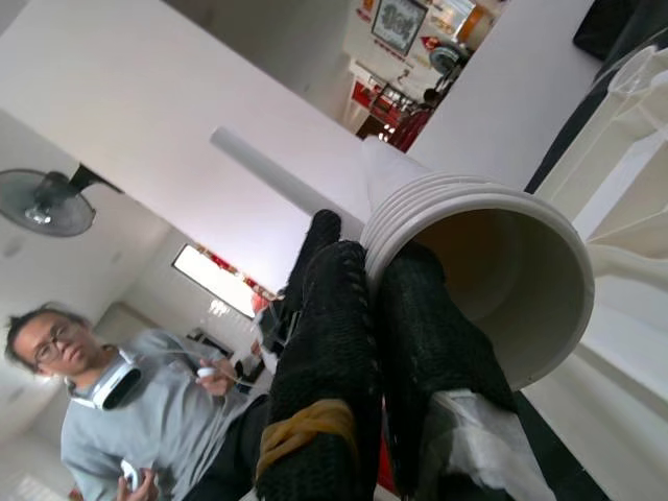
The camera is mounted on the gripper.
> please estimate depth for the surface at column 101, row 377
1.167 m.
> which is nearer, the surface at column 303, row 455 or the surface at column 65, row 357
The surface at column 303, row 455.
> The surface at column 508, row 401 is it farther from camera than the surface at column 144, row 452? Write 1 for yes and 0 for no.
0
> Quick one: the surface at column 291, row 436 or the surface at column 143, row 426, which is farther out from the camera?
The surface at column 143, row 426.
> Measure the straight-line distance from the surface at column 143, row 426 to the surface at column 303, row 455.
1.266 m.
